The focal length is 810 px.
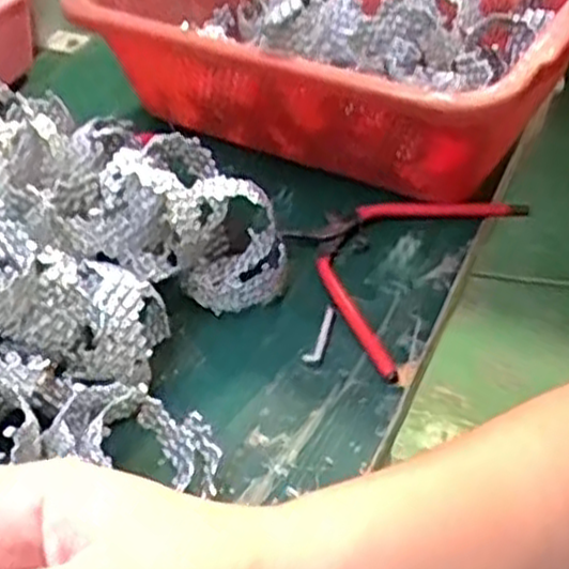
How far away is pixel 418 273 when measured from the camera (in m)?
0.477

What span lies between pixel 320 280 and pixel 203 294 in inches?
2.72

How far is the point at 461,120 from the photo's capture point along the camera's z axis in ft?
1.413

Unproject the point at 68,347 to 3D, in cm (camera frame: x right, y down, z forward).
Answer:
(-10.5, 3.1, 40.2)

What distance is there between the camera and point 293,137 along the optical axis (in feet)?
1.749

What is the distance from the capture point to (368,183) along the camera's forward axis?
529 mm

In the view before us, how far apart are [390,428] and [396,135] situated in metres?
0.170

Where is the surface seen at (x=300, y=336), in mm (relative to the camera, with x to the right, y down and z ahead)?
(9, 29, 455)

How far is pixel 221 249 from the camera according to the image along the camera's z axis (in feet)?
1.652

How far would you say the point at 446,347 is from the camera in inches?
50.72

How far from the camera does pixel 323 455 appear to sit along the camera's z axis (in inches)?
15.73

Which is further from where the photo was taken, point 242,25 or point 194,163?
point 242,25

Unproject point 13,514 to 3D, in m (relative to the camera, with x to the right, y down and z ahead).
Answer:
(-0.076, 0.065, 0.229)

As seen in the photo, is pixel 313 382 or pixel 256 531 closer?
pixel 256 531

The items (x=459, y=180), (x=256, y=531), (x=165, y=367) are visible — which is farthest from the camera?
(x=459, y=180)

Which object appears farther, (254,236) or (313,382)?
(254,236)

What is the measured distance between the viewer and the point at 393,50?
50.5cm

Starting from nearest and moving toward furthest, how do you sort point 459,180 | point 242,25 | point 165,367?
point 165,367
point 459,180
point 242,25

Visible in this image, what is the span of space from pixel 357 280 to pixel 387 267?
0.073 ft

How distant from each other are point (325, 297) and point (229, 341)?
0.199 feet

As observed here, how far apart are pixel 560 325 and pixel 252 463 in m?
1.099

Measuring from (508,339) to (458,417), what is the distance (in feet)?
0.597

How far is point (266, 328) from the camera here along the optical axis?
18.33 inches
